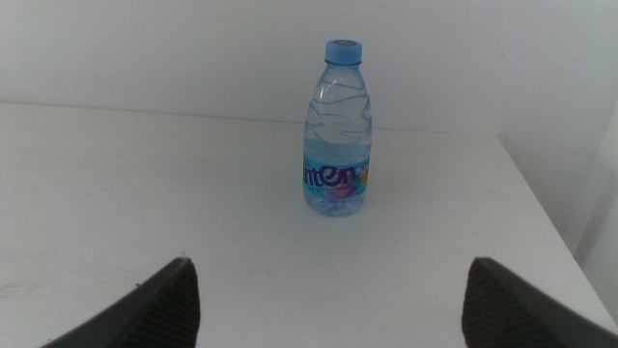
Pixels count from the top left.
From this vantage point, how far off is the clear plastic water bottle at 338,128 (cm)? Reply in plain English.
The camera is separated from the clear plastic water bottle at 338,128 by 39.2 cm.
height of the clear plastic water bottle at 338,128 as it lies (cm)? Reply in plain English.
The clear plastic water bottle at 338,128 stands 16.2 cm high.
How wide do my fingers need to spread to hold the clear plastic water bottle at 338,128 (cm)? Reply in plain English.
A gripper closing on the clear plastic water bottle at 338,128 needs an opening of about 6.1 cm.
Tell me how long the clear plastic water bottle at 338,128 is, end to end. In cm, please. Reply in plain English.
The maximum extent of the clear plastic water bottle at 338,128 is roughly 16.6 cm.
